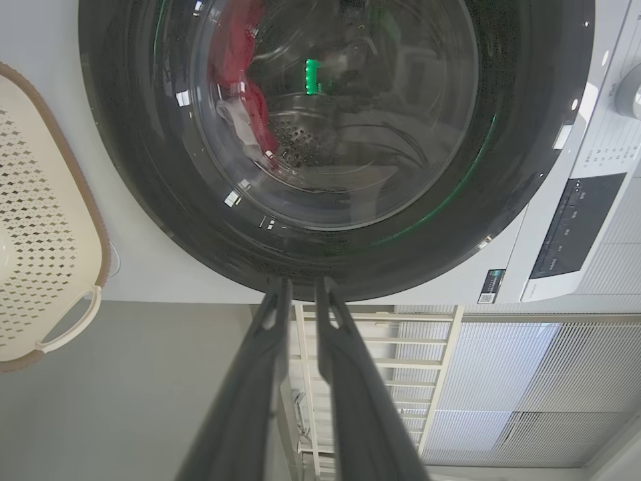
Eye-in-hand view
what depth is the door located at <142, 168> at
Measure in inches. Number only. 15.4
what depth is the surface at <304, 250> at
Measure in inches. Number only. 17.6
what depth is the surface at <132, 328> at
Measure in inches. Number only. 29.2
what depth is the surface at <118, 101> at
Measure in inches. Number only. 14.0
what depth is the surface at <387, 195> at
Measure in inches. Number only. 17.3
what depth is the surface at <209, 380> at
Measure in inches. Number only. 46.5
